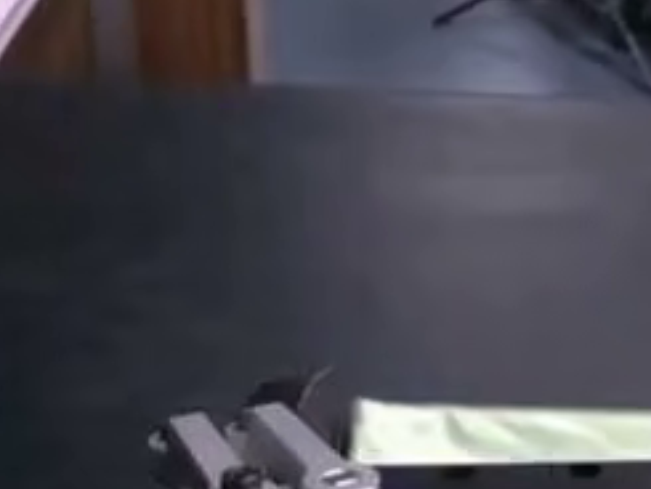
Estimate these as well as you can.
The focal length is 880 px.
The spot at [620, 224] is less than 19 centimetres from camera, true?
No.

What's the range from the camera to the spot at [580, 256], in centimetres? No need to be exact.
36 centimetres.

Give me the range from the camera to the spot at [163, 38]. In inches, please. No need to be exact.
42 inches.

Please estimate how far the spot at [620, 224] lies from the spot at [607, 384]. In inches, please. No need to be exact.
4 inches.

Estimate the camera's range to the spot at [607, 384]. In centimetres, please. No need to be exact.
31 centimetres.

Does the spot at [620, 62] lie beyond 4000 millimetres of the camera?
No.

